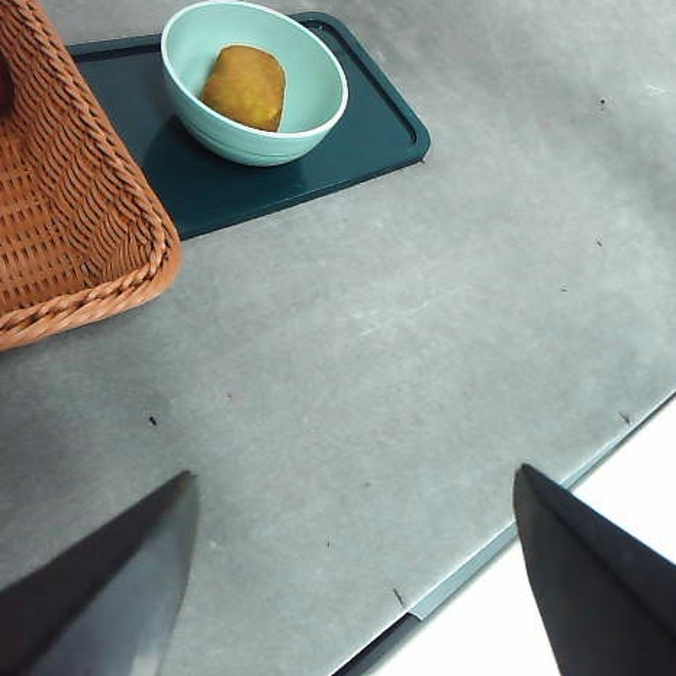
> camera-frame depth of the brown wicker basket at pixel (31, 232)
36.3 cm
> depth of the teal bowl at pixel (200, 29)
44.5 cm
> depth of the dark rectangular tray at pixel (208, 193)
43.0 cm
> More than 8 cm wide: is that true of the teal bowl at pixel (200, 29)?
yes
